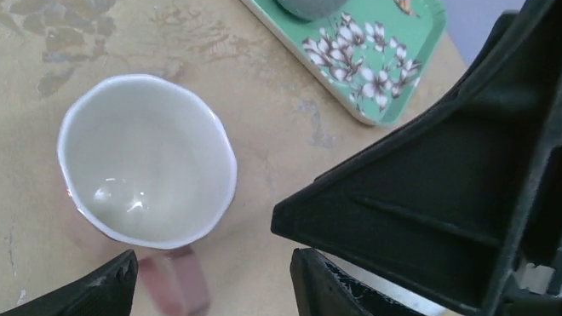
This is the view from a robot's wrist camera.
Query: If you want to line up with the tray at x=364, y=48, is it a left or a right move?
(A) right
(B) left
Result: A
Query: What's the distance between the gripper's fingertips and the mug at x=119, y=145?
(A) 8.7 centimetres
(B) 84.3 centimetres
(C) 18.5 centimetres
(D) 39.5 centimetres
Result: A
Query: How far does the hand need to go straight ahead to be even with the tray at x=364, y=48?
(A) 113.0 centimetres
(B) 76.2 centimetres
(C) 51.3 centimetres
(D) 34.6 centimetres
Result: D
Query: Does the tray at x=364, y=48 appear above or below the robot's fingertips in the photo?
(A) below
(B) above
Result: B
